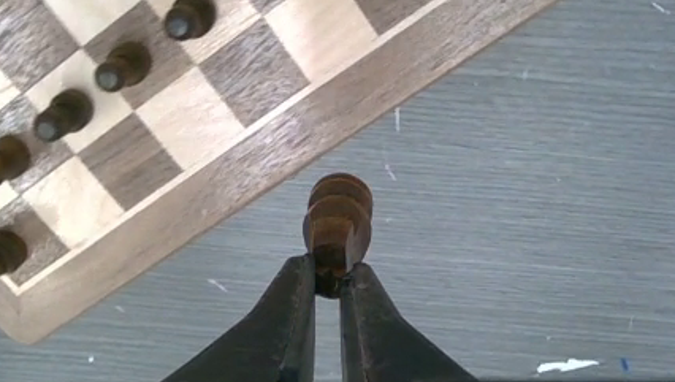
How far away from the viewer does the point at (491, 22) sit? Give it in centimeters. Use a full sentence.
The z-distance from the camera to the point at (491, 22) is 24.5 centimeters.
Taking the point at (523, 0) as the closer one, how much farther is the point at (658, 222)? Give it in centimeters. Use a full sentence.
The depth offset of the point at (658, 222) relative to the point at (523, 0) is 5.7 centimeters.
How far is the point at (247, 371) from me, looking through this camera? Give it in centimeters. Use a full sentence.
Along the camera's viewing axis, the point at (247, 371) is 8.2 centimeters out.
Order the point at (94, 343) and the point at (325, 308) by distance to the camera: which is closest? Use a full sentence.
Comparing the point at (94, 343) and the point at (325, 308), the smaller distance from the camera belongs to the point at (325, 308).
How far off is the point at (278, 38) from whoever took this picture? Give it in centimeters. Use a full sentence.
From where the picture was taken, the point at (278, 38) is about 24.9 centimeters away.
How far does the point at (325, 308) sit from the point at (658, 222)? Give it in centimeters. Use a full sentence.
The distance of the point at (658, 222) from the point at (325, 308) is about 23.8 centimeters.
